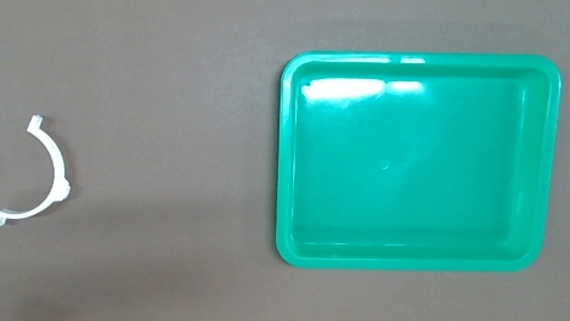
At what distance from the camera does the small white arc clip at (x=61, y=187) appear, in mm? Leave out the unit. 596
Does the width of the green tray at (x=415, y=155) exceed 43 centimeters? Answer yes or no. No.
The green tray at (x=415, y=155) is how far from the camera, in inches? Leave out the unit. 23.4
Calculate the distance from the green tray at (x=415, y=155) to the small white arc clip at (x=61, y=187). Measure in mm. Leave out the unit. 450
